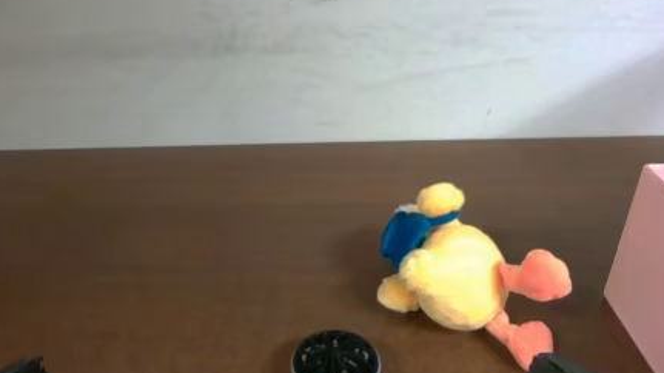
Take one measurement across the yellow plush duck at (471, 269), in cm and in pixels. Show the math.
Actual size ≈ 10.7 cm
Edges: (386, 231), (541, 300)
Apparent size = √((541 − 386)² + (300 − 231)²) = 170 px
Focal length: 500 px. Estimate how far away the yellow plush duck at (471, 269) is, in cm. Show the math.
Depth = focal length × actual size / apparent size = 500 × 10.7 / 170 = 31.5 cm
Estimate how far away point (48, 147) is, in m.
0.671
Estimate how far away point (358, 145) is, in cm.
61.0
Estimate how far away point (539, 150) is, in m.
0.567
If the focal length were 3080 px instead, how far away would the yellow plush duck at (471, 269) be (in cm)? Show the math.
Depth = focal length × actual size / apparent size = 3080 × 10.7 / 170 = 193.9 cm
